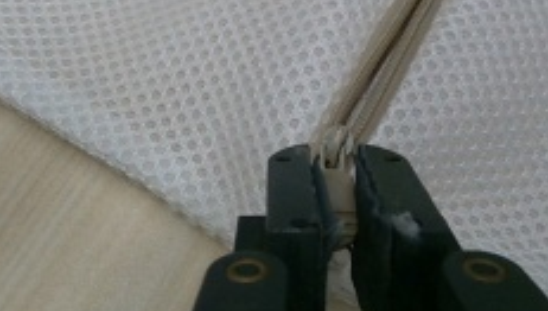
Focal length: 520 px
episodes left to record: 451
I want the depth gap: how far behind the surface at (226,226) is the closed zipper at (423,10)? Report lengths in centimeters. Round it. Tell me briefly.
3 centimeters more distance.
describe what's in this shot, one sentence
Dark gripper jaws are holding the beige pull of a zipper on white mesh fabric, which lies on a light wood-look surface.
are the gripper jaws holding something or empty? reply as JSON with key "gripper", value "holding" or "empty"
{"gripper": "holding"}
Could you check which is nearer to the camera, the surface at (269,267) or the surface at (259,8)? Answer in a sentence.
That's the surface at (269,267).
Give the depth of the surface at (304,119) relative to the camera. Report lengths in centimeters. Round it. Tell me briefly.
Close to 12 centimeters.
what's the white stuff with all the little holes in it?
mesh fabric
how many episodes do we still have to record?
There are 451 episodes left to record.
